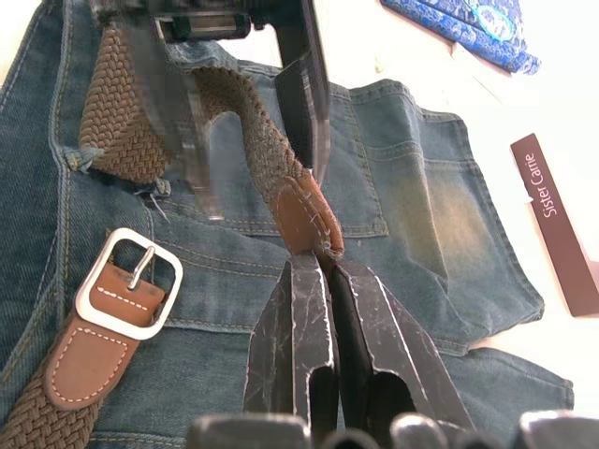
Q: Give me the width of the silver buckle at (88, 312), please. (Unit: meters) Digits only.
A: 0.041
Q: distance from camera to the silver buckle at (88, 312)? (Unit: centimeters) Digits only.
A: 15.5
